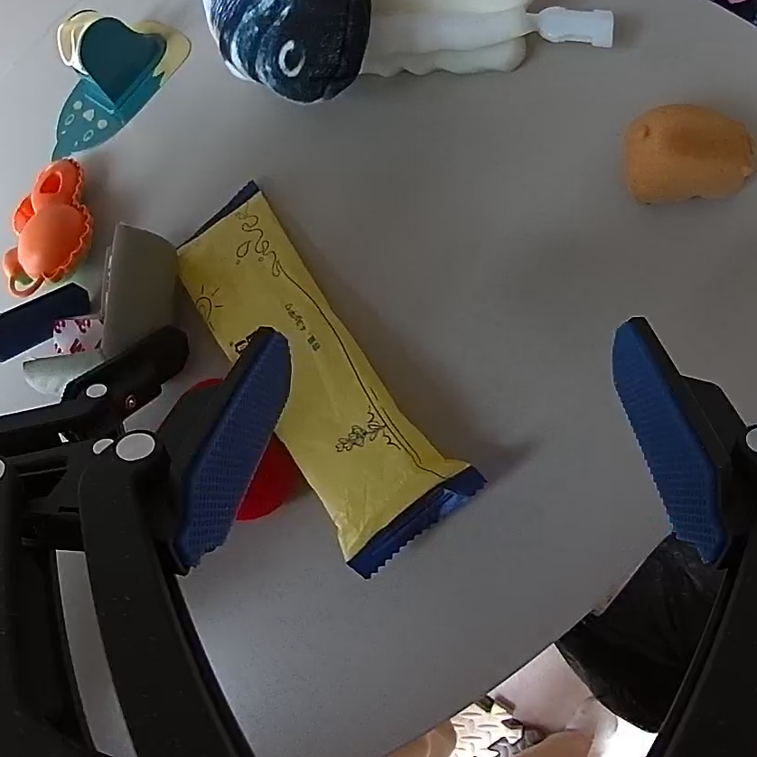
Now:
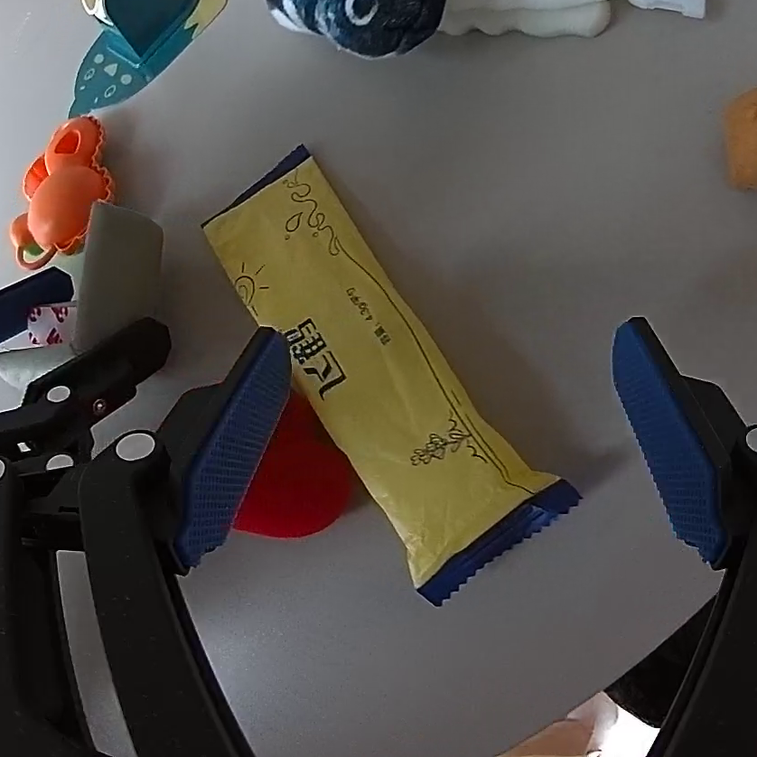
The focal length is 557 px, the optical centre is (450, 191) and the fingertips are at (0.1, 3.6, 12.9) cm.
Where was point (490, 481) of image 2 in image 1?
[402, 465]
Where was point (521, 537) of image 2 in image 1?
[437, 517]
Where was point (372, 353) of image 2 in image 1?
[305, 358]
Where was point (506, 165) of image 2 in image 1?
[426, 192]
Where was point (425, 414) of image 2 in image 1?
[347, 408]
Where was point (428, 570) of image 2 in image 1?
[355, 545]
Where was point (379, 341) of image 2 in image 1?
[311, 347]
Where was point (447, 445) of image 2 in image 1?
[366, 435]
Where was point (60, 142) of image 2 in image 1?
[45, 183]
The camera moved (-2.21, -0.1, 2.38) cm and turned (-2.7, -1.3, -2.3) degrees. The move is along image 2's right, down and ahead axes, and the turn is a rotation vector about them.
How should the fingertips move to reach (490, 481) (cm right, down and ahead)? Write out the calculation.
In image 1: (402, 465)
Lens distortion: too large to triangulate
Depth by eye ≈ 12.0 cm
Right of the camera ≈ 1.0 cm
Down from the camera ≈ 6.9 cm
From the fingertips = (right, down, depth) − fingertips = (1.0, 6.9, 12.0) − (0.1, 3.6, 12.9) = (0.9, 3.3, -0.9) cm
Between the fingers? no
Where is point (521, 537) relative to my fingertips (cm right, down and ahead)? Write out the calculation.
In image 1: (437, 517)
Lens distortion: too large to triangulate
Depth by eye ≈ 11.8 cm
Right of the camera ≈ 1.8 cm
Down from the camera ≈ 8.6 cm
From the fingertips = (right, down, depth) − fingertips = (1.8, 8.6, 11.8) − (0.1, 3.6, 12.9) = (1.7, 5.0, -1.1) cm
Between the fingers? no
